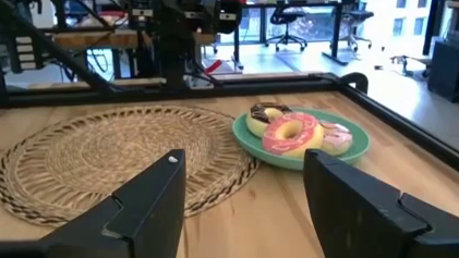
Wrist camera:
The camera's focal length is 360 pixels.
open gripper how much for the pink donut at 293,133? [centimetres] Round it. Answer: 8 cm.
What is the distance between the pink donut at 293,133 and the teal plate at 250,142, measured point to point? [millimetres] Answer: 67 mm.
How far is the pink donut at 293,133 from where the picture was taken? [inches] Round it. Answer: 20 in.
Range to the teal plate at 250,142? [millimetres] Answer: 525 mm.
